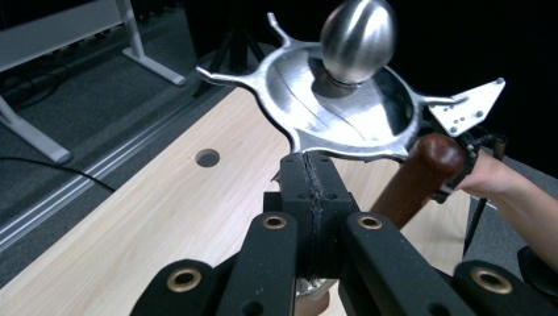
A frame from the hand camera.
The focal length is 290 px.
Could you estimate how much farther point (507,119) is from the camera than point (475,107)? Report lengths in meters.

Around 0.9 m deeper.

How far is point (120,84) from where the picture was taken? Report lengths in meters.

1.7 m, roughly.

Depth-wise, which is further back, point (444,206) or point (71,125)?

Point (71,125), I'd say.

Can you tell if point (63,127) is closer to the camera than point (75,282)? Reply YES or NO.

NO

